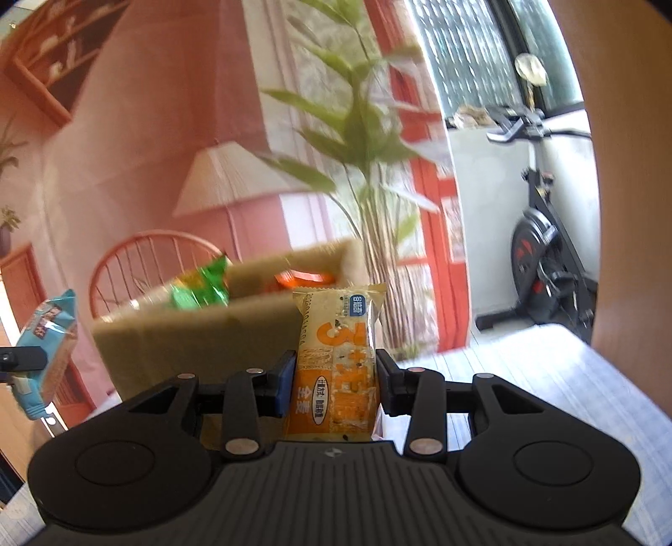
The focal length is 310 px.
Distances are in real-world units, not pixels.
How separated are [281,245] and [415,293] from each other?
31.1 cm

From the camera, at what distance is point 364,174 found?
2.050 feet

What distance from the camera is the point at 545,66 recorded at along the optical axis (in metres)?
1.19

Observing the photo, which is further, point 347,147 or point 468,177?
point 468,177

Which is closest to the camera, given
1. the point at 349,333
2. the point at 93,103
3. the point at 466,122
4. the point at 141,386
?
the point at 349,333

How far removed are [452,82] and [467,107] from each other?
10.79 inches

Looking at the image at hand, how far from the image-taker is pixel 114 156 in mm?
527

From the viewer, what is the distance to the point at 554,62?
1.14m

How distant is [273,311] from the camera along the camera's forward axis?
227 millimetres

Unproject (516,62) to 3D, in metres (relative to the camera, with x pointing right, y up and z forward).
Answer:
(1.037, 1.239, 1.232)

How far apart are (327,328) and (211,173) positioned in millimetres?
568

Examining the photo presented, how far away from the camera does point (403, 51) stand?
0.57 meters

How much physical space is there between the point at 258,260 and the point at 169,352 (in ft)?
0.68

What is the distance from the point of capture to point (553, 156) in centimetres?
119.2

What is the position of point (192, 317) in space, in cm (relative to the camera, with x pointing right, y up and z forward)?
(-11.6, -3.1, 23.9)

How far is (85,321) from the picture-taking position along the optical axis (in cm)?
59.7

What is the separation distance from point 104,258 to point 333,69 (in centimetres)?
65.7

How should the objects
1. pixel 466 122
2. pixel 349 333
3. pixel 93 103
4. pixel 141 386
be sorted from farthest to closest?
pixel 466 122 > pixel 93 103 > pixel 141 386 > pixel 349 333

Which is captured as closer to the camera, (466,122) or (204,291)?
(204,291)

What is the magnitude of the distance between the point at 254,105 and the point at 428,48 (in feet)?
5.31

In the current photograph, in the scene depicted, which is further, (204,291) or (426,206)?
(426,206)

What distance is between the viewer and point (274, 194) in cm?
61.2

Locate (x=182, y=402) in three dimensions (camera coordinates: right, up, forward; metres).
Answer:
(-0.040, -0.032, 0.071)
